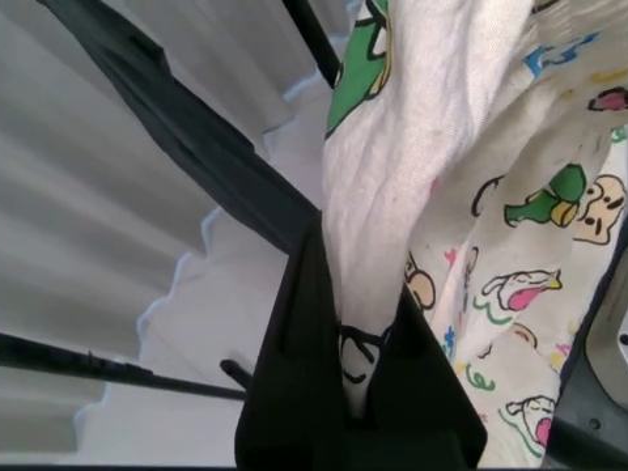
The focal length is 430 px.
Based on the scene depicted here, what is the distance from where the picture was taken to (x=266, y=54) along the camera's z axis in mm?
1455

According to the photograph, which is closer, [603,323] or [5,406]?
[603,323]

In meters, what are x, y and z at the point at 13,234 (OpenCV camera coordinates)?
(-0.765, -0.002, 1.041)

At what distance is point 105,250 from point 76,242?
9.2cm

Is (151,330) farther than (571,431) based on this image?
Yes

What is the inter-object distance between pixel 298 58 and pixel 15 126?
3.212ft

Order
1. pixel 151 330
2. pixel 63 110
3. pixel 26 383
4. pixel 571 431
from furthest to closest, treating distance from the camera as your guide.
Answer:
pixel 151 330 > pixel 26 383 > pixel 63 110 > pixel 571 431

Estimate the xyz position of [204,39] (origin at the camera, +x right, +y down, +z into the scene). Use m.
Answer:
(-0.327, -0.585, 1.253)

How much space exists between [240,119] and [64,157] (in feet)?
1.940

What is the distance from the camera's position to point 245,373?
3.903 ft

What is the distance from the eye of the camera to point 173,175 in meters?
1.328

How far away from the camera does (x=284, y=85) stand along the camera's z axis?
1.581 m

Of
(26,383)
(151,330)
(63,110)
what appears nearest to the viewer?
(63,110)

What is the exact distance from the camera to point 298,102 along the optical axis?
160.4 cm

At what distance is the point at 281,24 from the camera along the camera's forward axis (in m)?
1.452

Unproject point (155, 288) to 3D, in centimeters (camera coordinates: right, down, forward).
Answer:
(-54.6, 18.3, 143.4)

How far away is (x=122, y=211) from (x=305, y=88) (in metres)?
0.823

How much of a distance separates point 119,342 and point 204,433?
0.435 meters

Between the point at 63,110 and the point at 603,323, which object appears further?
the point at 63,110

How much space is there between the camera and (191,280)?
4.749ft

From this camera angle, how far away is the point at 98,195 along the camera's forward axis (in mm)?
1165

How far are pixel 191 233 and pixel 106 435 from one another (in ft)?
2.304

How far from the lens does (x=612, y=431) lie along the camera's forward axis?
11.35 inches
